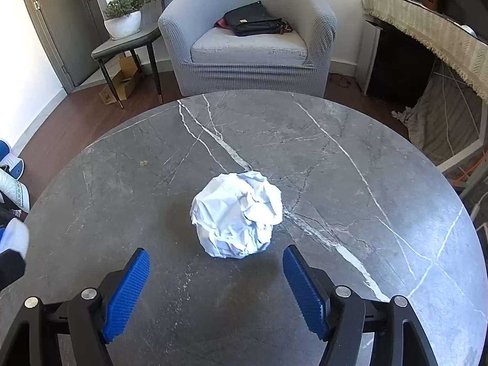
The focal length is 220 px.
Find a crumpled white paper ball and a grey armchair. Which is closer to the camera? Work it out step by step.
Crumpled white paper ball: pixel (237, 214), depth: about 10.4 cm
Grey armchair: pixel (248, 36), depth: about 78.1 cm
Depths: 10.4 < 78.1
Closer to the camera: crumpled white paper ball
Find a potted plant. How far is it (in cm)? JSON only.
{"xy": [124, 21], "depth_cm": 84.4}
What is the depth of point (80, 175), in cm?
19.2
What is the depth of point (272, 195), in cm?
10.7
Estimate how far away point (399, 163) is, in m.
0.148
